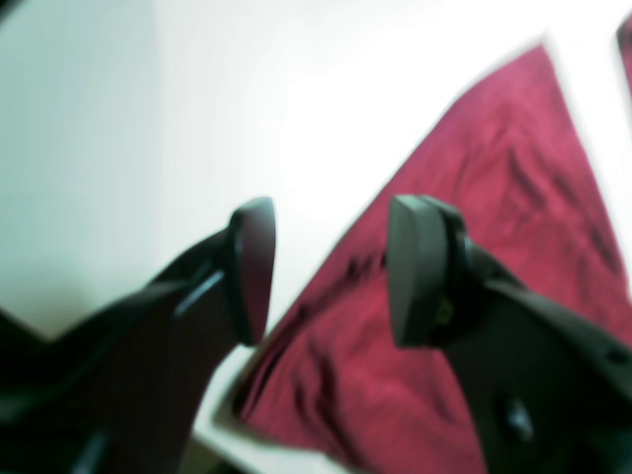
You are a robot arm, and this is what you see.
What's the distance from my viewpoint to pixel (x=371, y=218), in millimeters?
238 mm

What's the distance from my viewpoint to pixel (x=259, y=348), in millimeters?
220 mm

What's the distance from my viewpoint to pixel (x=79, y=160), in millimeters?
195 mm

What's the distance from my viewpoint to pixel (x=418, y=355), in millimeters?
248 mm

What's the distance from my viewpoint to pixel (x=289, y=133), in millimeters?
224 mm

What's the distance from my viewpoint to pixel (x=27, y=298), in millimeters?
190 mm

